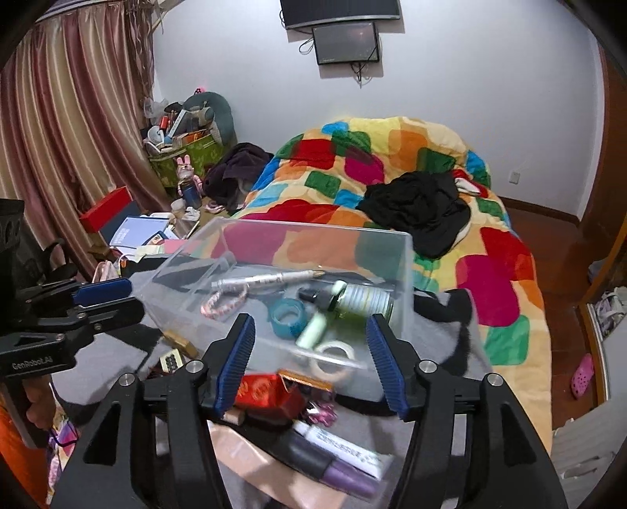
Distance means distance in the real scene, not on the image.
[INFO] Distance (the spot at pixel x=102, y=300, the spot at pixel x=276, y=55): 1.786 metres
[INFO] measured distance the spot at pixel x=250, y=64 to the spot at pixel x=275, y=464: 1.977 metres
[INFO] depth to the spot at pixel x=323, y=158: 0.749 metres
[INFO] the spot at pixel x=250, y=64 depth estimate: 1.281 metres
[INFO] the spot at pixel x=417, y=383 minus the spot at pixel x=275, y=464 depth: -0.063 metres
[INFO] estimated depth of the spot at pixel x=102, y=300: 0.149 metres
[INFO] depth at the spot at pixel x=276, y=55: 1.209 metres
